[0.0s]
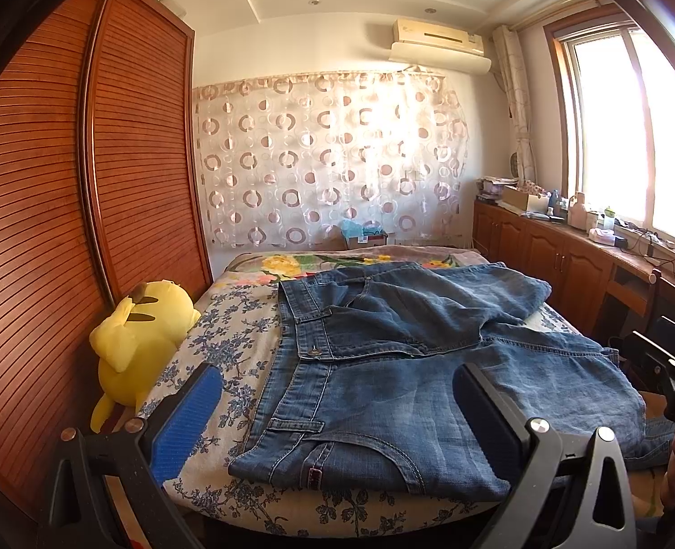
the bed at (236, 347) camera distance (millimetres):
364
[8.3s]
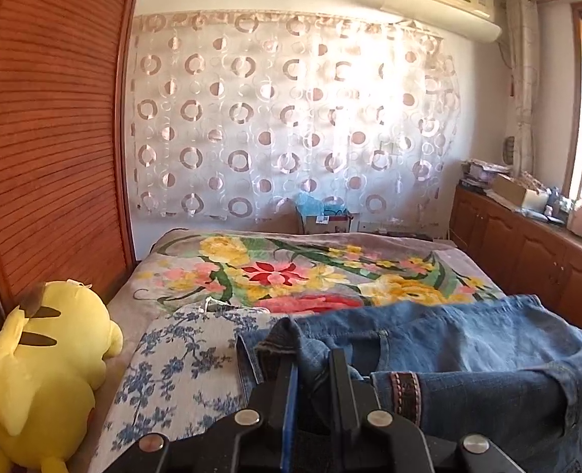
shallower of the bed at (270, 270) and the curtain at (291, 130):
bed
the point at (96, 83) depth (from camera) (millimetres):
760
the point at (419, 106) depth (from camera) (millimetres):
1842
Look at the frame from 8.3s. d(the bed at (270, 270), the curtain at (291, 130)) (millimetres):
1112
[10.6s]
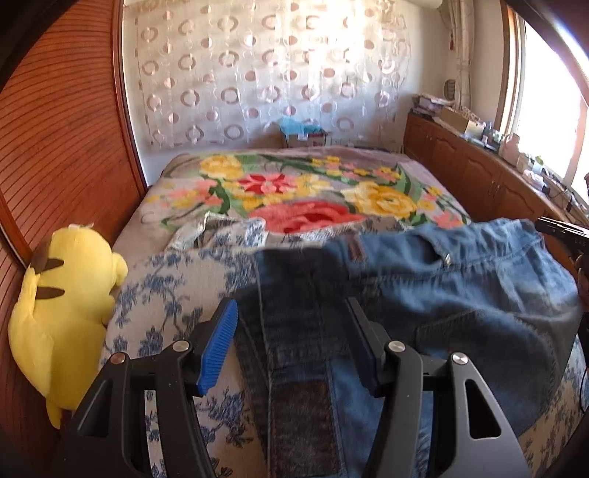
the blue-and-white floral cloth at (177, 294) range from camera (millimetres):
190
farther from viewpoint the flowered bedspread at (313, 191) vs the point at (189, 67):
point at (189, 67)
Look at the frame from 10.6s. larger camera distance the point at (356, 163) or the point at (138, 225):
point at (356, 163)
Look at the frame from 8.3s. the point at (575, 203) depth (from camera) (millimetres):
1215
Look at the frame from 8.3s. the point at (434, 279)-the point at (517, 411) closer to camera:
point at (517, 411)
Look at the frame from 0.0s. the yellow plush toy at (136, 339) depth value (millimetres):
507
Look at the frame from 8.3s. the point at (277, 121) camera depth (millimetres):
1858
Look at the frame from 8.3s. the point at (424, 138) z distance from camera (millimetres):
1910
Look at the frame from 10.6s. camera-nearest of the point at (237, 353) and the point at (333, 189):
point at (237, 353)
